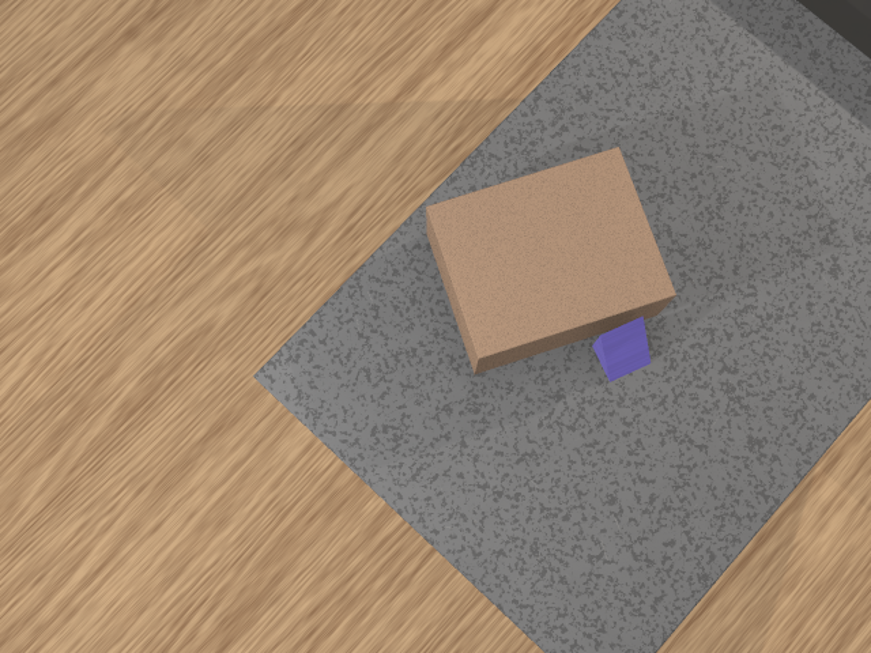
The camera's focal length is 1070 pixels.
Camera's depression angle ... 78°
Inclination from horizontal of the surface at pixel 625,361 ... 52°
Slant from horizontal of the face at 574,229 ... 0°
